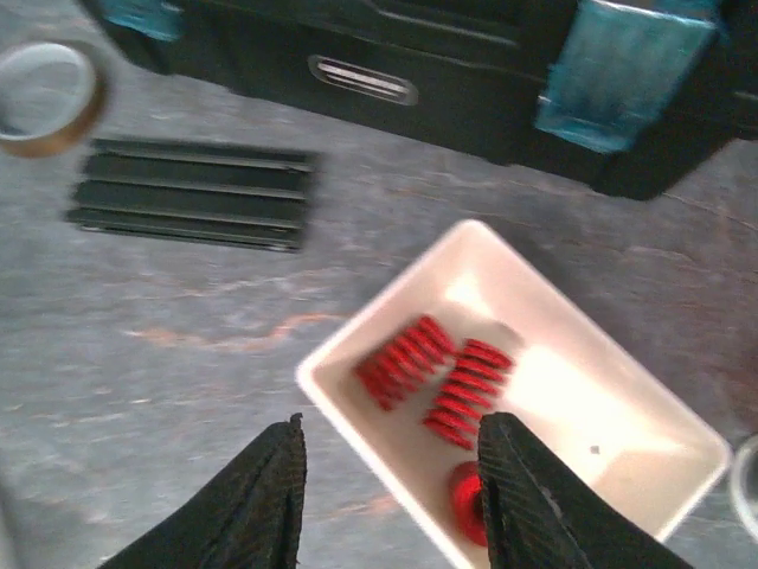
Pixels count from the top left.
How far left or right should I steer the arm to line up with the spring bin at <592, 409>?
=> right by 4.6 inches
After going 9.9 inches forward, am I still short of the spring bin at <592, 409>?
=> nope
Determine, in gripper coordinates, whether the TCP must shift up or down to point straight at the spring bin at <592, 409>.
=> down
